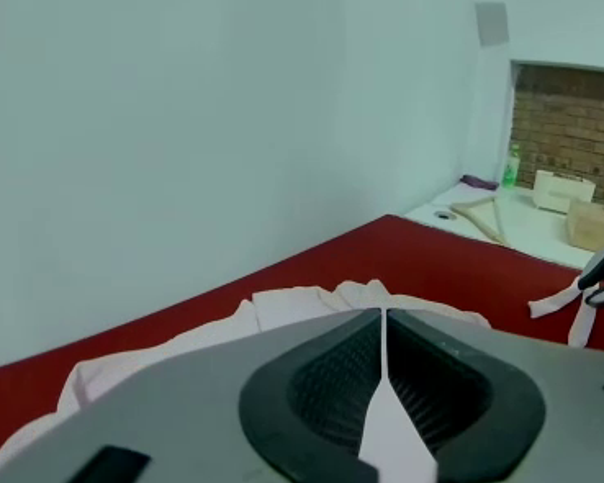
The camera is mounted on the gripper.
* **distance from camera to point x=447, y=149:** 30 in
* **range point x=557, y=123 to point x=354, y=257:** 52 in
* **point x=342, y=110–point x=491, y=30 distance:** 42 in
